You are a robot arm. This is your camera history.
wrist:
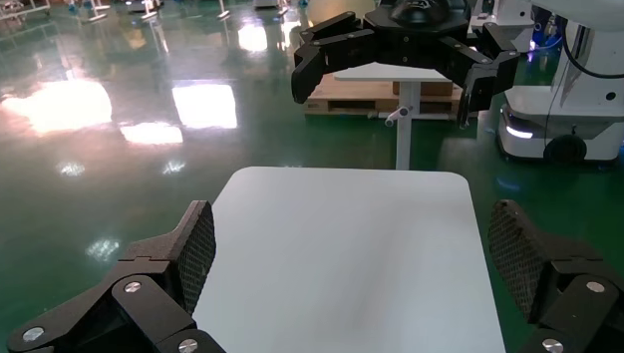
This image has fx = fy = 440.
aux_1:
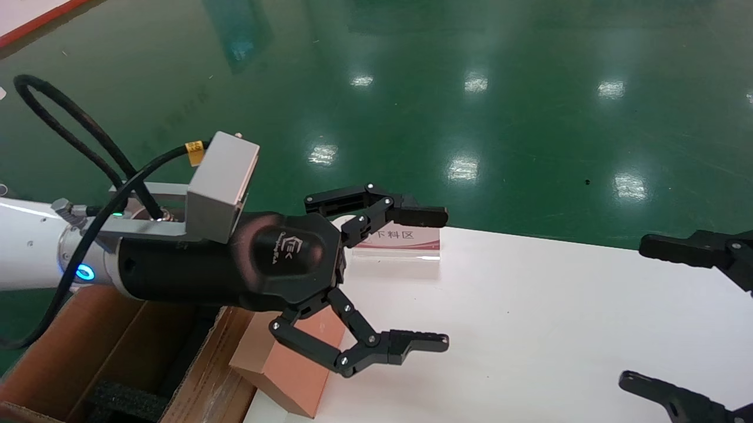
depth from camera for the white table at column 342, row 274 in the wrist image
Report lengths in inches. 30.4 inches
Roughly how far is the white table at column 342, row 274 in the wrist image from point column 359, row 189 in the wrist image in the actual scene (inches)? 10.6 inches
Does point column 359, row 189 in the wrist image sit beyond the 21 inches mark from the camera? yes
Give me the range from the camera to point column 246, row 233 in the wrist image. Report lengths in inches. 33.7 inches
